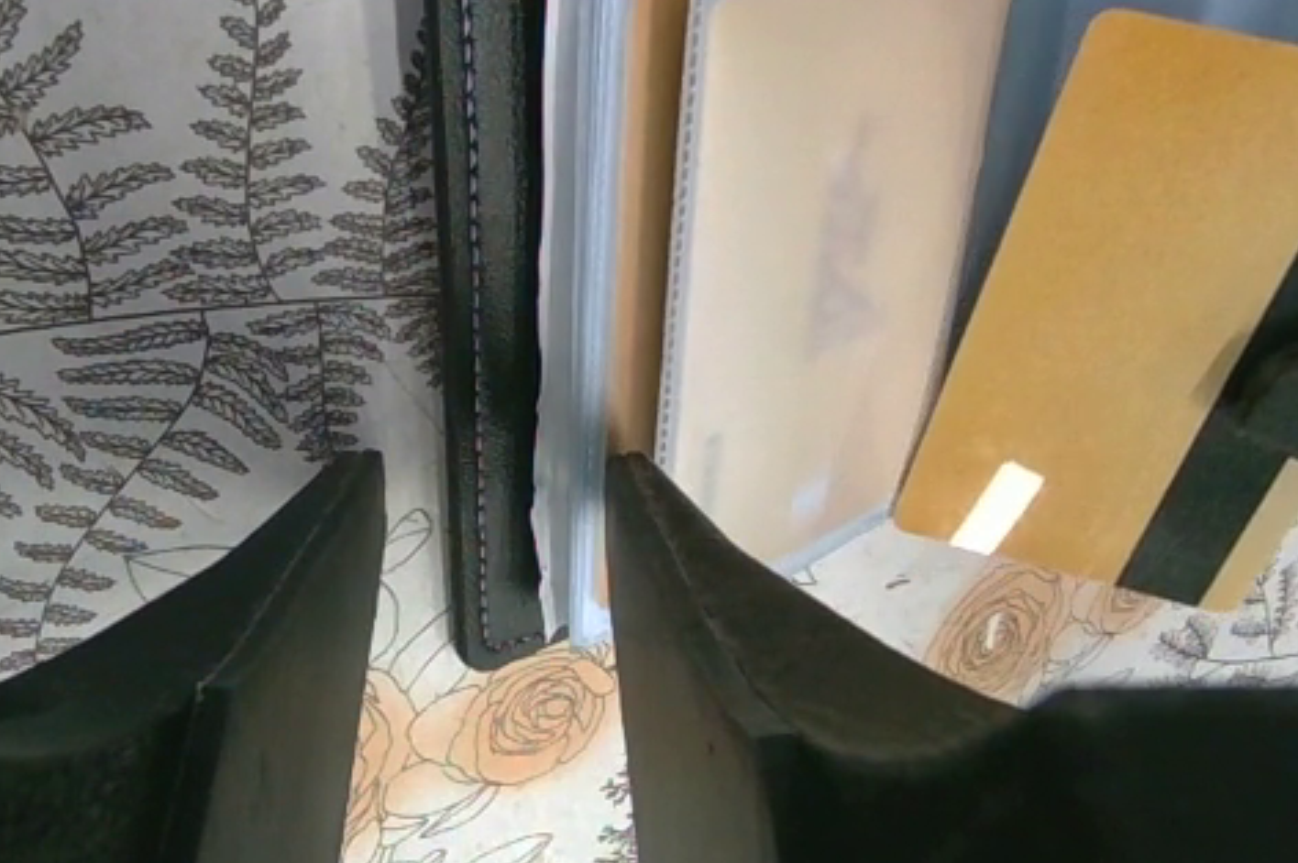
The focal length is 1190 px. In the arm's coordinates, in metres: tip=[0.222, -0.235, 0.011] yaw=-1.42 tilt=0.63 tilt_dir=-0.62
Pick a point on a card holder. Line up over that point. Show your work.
Card holder: pixel (490, 256)
Where the gripper would land: (489, 464)
Error right in the image ≈ 0.000 m
Error up in the image ≈ 0.028 m
Image right, in the arm's axes = (cos(yaw), sin(yaw)) = (cos(-1.42), sin(-1.42)) = (0.150, -0.989)
Image up, in the arm's axes = (-sin(yaw), cos(yaw)) = (0.989, 0.150)
Move = error right × image right + error up × image up = 0.000 × (0.150, -0.989) + 0.028 × (0.989, 0.150) = (0.028, 0.004) m
Goal = tip + move = (0.222, -0.235) + (0.028, 0.004) = (0.250, -0.231) m
Length of the move = √(0.028² + 0.004²) = 0.028 m
Lined up to begin with (within 0.02 m)? 0.028 ≥ 0.02, so no
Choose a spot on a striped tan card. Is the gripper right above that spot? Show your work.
Striped tan card: pixel (1156, 284)
Where the gripper would land: (489, 464)
Error right in the image ≈ 0.088 m
Error up in the image ≈ 0.018 m
Image right, in the arm's axes = (cos(yaw), sin(yaw)) = (cos(-1.42), sin(-1.42)) = (0.150, -0.989)
Image up, in the arm's axes = (-sin(yaw), cos(yaw)) = (0.989, 0.150)
Move = error right × image right + error up × image up = 0.088 × (0.150, -0.989) + 0.018 × (0.989, 0.150) = (0.031, -0.084) m
Goal = tip + move = (0.222, -0.235) + (0.031, -0.084) = (0.253, -0.319) m
Length of the move = √(0.031² + (-0.084)²) = 0.090 m
Lined up (within 0.02 m)? 0.090 ≥ 0.02, so no
